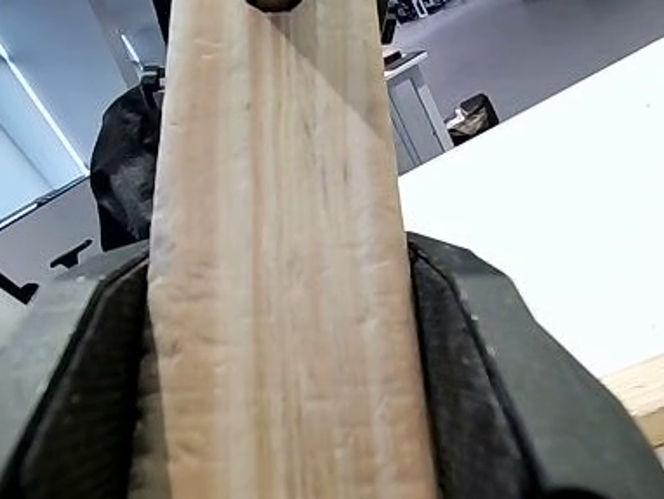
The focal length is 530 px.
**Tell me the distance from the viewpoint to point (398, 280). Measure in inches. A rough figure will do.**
Roughly 3 inches from the viewpoint.

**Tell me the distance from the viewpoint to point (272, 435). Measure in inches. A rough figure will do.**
Roughly 3 inches from the viewpoint.

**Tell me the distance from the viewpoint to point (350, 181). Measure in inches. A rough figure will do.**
Roughly 3 inches from the viewpoint.

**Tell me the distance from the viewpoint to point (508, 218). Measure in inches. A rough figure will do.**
Roughly 21 inches from the viewpoint.

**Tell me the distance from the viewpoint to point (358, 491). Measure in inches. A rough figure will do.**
Roughly 3 inches from the viewpoint.

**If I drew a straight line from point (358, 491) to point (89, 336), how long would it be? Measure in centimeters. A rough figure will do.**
Roughly 4 centimeters.

